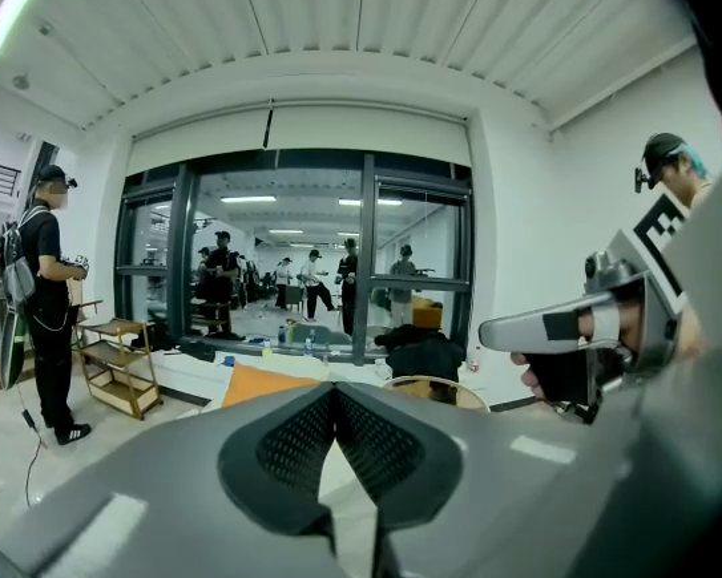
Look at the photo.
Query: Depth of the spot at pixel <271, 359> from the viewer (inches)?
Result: About 43.6 in from the camera.
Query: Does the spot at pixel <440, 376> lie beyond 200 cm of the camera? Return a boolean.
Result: False
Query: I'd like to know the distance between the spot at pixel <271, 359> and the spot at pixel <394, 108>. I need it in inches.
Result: The distance is about 85.1 in.
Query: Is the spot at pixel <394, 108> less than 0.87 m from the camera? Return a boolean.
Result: False
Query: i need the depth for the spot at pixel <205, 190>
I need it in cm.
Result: Roughly 306.6 cm from the viewpoint.
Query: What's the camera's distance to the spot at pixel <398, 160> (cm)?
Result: The camera is 148.5 cm from the spot at pixel <398, 160>.
